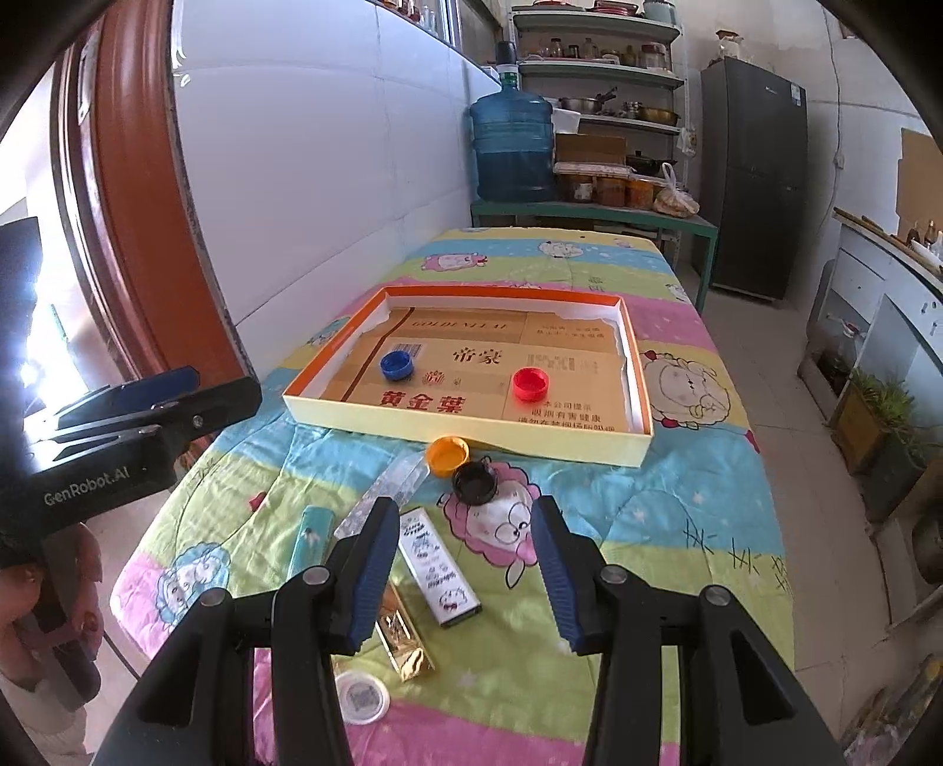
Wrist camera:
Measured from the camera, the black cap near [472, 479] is 241 mm away.
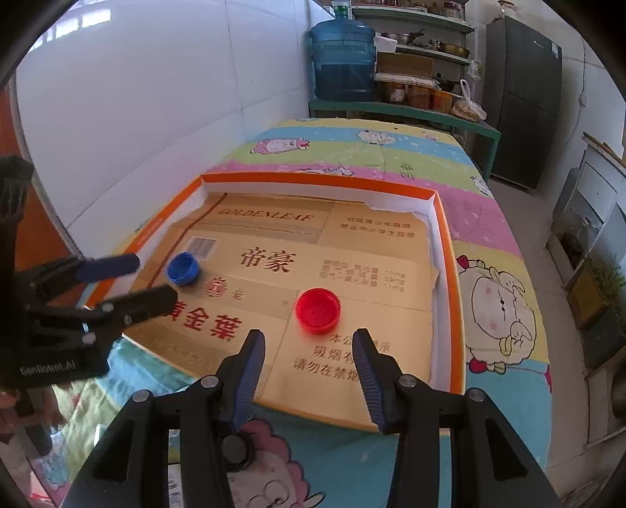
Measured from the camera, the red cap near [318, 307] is 168 mm away.
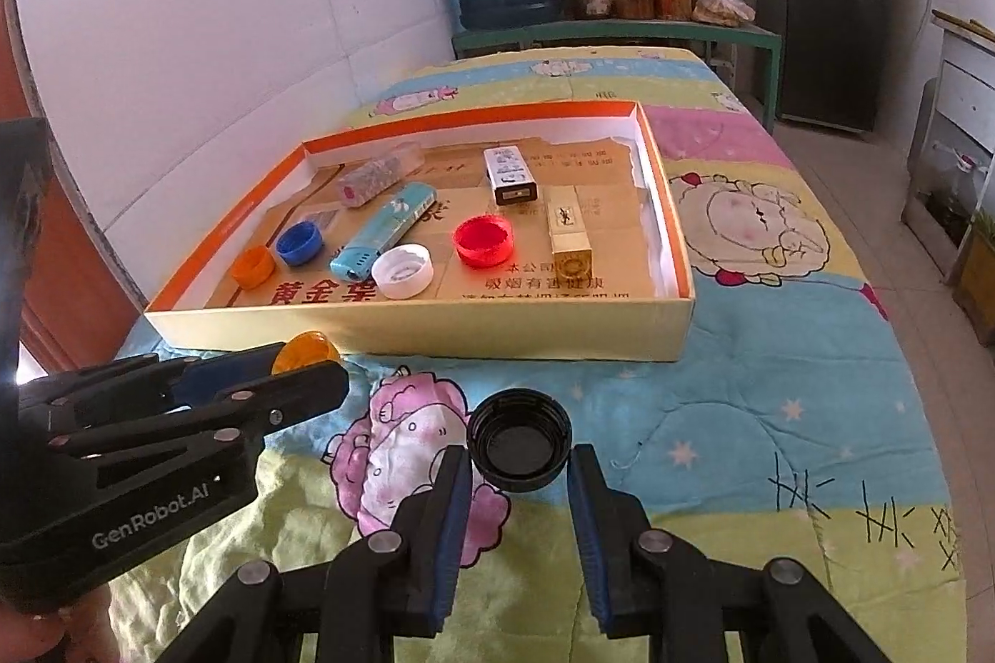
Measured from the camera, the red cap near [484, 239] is 229 mm away.
